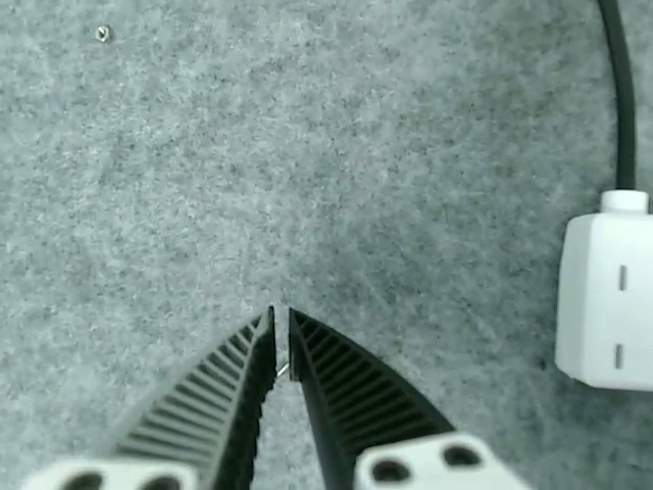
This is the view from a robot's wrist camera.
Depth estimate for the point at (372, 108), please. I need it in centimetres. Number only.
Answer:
15.3
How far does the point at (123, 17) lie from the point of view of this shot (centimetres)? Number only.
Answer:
16.3
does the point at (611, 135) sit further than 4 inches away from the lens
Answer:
yes
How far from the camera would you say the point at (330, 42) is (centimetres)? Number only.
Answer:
15.5
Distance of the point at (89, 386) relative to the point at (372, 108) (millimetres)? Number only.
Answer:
135
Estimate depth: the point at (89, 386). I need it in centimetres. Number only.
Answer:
15.9
